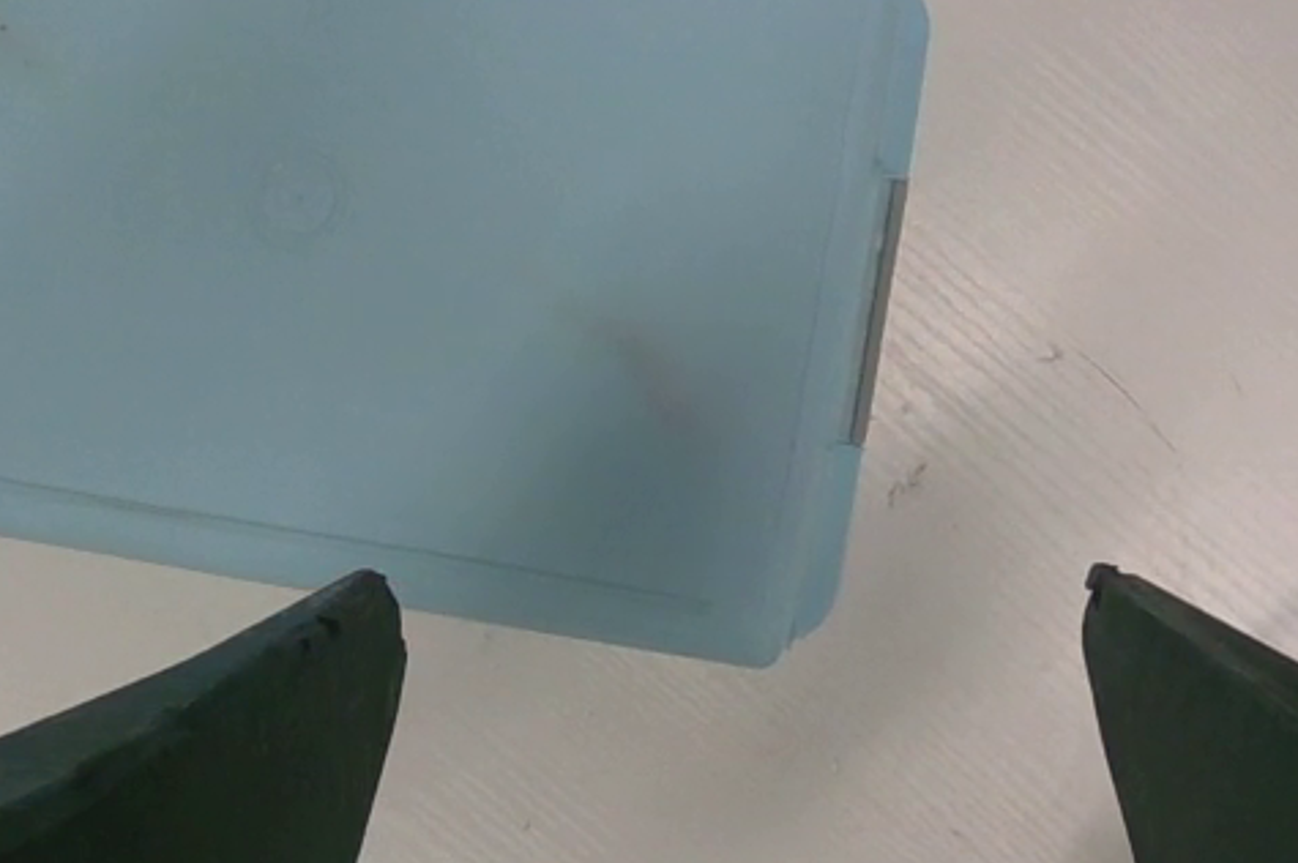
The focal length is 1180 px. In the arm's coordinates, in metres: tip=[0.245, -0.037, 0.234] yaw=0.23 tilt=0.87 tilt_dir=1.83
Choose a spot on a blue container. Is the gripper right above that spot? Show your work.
Blue container: pixel (353, 148)
Going straight down, the gripper lands at: (775, 529)
Gap right in the picture ≈ -0.105 m
Gap up in the picture ≈ 0.095 m
Picture right, in the arm's axes = (cos(yaw), sin(yaw)) = (cos(0.23), sin(0.23)) = (0.974, 0.228)
Picture up, in the arm's axes = (-sin(yaw), cos(yaw)) = (-0.228, 0.974)
Move = gap right · picture right + gap up · picture up = -0.105 · (0.974, 0.228) + 0.095 · (-0.228, 0.974) = (-0.124, 0.069) m
Goal = tip + move = (0.245, -0.037) + (-0.124, 0.069) = (0.121, 0.032) m
Length of the move = √((-0.124)² + 0.069²) = 0.142 m
Lined up (within 0.02 m)? 0.142 ≥ 0.02, so no
